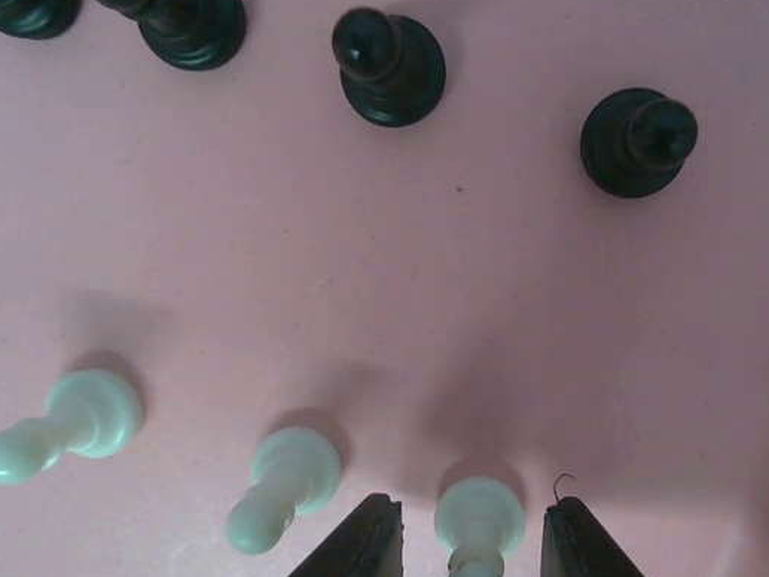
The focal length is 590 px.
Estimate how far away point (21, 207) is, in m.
0.098
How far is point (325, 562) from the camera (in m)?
0.066
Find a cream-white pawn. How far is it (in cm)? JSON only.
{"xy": [91, 418], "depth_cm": 9.7}
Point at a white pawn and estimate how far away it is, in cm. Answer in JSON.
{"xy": [296, 464], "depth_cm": 9.8}
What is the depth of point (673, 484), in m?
0.102
